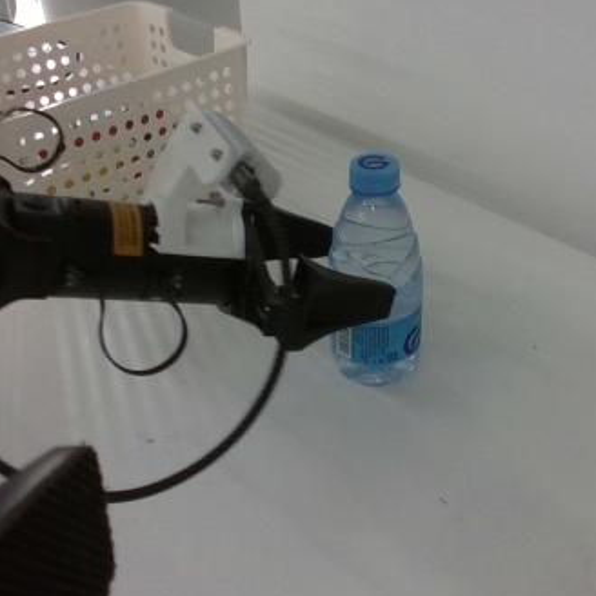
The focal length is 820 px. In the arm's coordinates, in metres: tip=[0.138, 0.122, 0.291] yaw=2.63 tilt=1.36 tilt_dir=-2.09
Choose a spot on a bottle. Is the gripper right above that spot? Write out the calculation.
Bottle: pixel (373, 253)
Going straight down, the gripper lands: below the picture
Error right in the picture ≈ -0.004 m
Error up in the picture ≈ 0.373 m
Picture right, in the arm's axes = (cos(yaw), sin(yaw)) = (cos(2.63), sin(2.63)) = (-0.872, 0.490)
Picture up, in the arm's axes = (-sin(yaw), cos(yaw)) = (-0.490, -0.872)
Move = error right × picture right + error up × picture up = -0.004 × (-0.872, 0.490) + 0.373 × (-0.490, -0.872) = (-0.179, -0.327) m
Goal = tip + move = (0.138, 0.122) + (-0.179, -0.327) = (-0.041, -0.205) m
Length of the move = √((-0.179)² + (-0.327)²) = 0.373 m
Lined up (within 0.02 m)? 0.373 ≥ 0.02, so no
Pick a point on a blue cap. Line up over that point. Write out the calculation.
Blue cap: pixel (373, 168)
Going straight down, the gripper lands: below the picture
Error right in the picture ≈ -0.005 m
Error up in the picture ≈ 0.392 m
Picture right, in the arm's axes = (cos(yaw), sin(yaw)) = (cos(2.63), sin(2.63)) = (-0.872, 0.490)
Picture up, in the arm's axes = (-sin(yaw), cos(yaw)) = (-0.490, -0.872)
Move = error right × picture right + error up × picture up = -0.005 × (-0.872, 0.490) + 0.392 × (-0.490, -0.872) = (-0.188, -0.344) m
Goal = tip + move = (0.138, 0.122) + (-0.188, -0.344) = (-0.050, -0.222) m
Length of the move = √((-0.188)² + (-0.344)²) = 0.392 m
Already lined up (within 0.02 m)? 0.392 ≥ 0.02, so no
